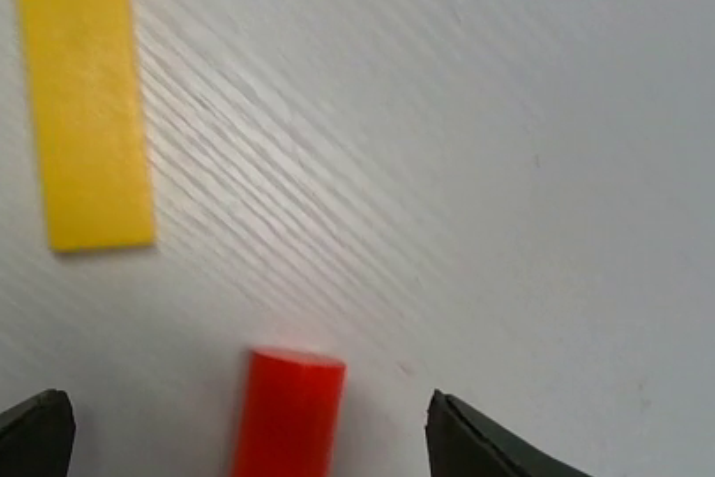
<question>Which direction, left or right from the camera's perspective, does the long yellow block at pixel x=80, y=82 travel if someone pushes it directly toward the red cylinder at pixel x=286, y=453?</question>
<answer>right</answer>
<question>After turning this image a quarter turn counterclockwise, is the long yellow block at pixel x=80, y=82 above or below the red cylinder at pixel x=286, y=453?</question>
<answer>below</answer>
